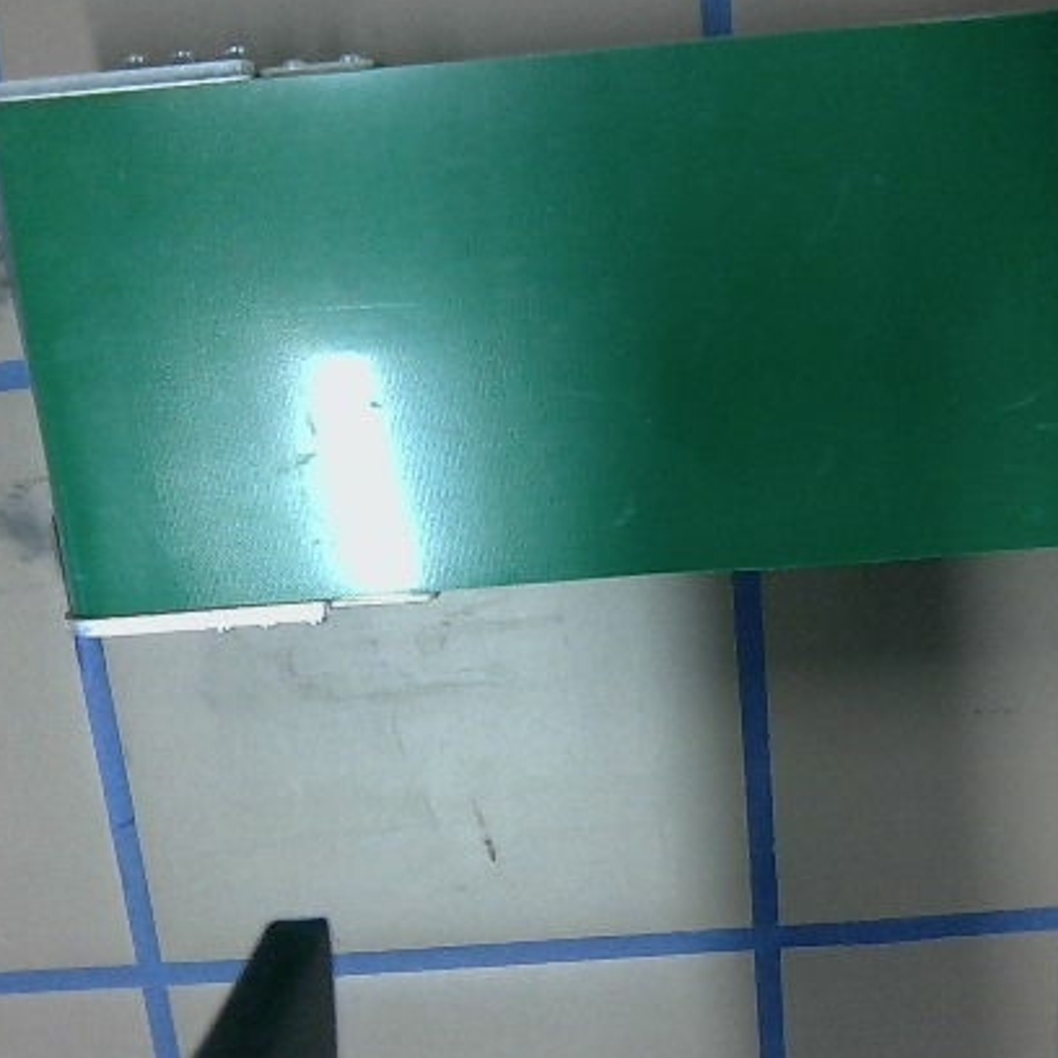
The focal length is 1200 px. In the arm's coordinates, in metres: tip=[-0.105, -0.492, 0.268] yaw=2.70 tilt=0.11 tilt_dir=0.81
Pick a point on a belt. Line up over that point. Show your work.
Belt: pixel (797, 299)
Going straight down, the gripper lands at: (661, 560)
Offset right in the image ~ 0.039 m
Offset up in the image ~ 0.076 m
Image right, in the arm's axes = (cos(yaw), sin(yaw)) = (cos(2.70), sin(2.70)) = (-0.904, 0.427)
Image up, in the arm's axes = (-sin(yaw), cos(yaw)) = (-0.427, -0.904)
Move = offset right * image right + offset up * image up = 0.039 * (-0.904, 0.427) + 0.076 * (-0.427, -0.904) = (-0.068, -0.052) m
New position = tip + move = (-0.105, -0.492) + (-0.068, -0.052) = (-0.173, -0.544) m
Length of the move = sqrt((-0.068)**2 + (-0.052)**2) = 0.086 m
Lined up before the move (within 0.02 m)? 0.086 >= 0.02, so no
